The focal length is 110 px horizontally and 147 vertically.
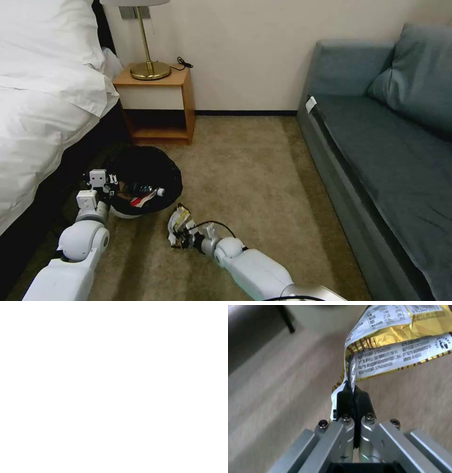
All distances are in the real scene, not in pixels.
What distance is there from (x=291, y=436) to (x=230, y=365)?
0.49 metres

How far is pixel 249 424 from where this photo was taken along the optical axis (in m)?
0.34

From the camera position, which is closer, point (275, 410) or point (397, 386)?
point (397, 386)

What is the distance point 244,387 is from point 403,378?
0.58 metres

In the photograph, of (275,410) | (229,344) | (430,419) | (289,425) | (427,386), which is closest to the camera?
(430,419)

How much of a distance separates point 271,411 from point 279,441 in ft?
0.33

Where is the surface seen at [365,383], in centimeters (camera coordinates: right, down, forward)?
(6.2, -1.1, 28.0)

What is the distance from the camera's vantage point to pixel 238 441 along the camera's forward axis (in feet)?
1.05

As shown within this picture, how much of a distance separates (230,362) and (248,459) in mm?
423

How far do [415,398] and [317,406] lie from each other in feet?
0.72

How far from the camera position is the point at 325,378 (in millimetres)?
332

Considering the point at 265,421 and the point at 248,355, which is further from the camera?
the point at 248,355

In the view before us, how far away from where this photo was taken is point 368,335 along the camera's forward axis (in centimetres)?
12.8

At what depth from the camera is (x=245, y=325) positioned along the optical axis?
1.633 feet

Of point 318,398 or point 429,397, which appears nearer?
point 429,397

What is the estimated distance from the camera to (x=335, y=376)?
0.32 metres

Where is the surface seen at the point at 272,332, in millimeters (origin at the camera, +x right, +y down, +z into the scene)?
(-341, -214, 561)

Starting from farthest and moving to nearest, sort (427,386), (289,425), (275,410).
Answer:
(275,410), (289,425), (427,386)

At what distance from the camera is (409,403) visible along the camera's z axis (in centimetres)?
22.2

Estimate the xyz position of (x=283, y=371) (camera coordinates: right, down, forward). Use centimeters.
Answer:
(-21.7, -5.1, 42.7)

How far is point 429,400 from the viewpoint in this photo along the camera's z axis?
21.4 cm

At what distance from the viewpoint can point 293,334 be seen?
0.56 m

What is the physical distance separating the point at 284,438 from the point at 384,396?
24.7cm
